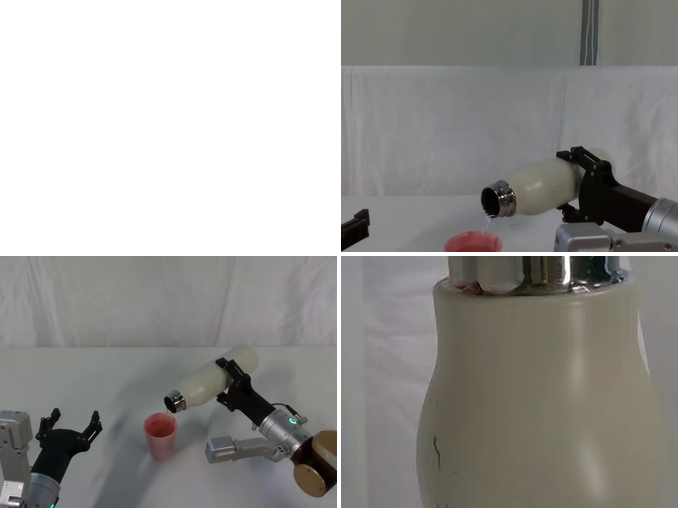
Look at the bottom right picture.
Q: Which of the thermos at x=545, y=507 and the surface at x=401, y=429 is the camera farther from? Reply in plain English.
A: The surface at x=401, y=429 is further away.
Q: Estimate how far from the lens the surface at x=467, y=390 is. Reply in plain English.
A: That's 120 mm.
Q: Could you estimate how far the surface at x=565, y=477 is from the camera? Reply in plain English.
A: It's about 118 mm away.
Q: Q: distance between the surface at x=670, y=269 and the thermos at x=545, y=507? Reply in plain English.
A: Somewhere around 720 mm.
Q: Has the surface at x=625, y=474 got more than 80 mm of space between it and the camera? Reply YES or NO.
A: YES
